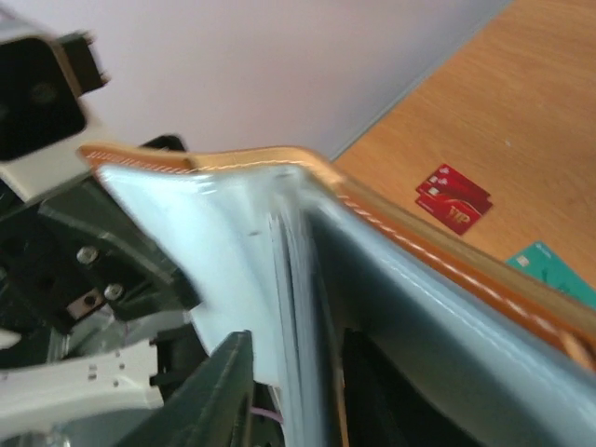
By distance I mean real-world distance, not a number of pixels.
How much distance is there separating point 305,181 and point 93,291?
153 millimetres

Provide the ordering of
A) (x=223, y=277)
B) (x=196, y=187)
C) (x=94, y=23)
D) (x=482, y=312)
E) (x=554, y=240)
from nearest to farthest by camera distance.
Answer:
1. (x=482, y=312)
2. (x=196, y=187)
3. (x=223, y=277)
4. (x=554, y=240)
5. (x=94, y=23)

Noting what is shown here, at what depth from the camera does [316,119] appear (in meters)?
0.661

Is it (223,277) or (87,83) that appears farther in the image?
(87,83)

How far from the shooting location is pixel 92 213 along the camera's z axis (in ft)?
0.456

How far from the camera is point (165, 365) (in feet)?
1.309

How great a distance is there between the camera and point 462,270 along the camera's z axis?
6.6 centimetres

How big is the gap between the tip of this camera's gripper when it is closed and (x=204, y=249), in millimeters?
38

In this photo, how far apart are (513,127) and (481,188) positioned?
9.5 cm

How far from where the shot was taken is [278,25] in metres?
0.545

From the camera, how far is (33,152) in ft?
0.492

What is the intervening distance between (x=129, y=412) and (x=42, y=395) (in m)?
0.301

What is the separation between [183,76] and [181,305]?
1.634ft

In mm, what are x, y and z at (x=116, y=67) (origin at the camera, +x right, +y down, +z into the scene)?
(-246, -211, 500)

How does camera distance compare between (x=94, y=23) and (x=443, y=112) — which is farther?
(x=443, y=112)

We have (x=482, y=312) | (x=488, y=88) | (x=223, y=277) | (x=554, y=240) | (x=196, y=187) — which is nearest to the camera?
(x=482, y=312)

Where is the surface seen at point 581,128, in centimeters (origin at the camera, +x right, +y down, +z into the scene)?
(32.6, -10.6, 41.2)

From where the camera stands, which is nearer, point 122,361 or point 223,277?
point 223,277

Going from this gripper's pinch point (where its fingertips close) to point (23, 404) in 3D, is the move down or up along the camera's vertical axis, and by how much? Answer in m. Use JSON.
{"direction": "down", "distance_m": 0.148}

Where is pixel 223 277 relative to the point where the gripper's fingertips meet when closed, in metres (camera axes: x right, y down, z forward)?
(-0.022, -0.017, 0.013)

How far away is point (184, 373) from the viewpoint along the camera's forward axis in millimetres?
394

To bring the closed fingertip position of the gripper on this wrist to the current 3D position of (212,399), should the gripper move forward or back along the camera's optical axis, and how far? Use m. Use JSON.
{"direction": "back", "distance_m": 0.035}

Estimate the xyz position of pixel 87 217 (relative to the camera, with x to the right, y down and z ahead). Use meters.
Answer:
(-0.079, -0.001, 0.138)

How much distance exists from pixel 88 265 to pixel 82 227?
0.085 feet

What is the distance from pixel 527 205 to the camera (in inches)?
15.98

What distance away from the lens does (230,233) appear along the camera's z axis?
92 mm

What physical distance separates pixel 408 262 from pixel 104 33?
545 mm
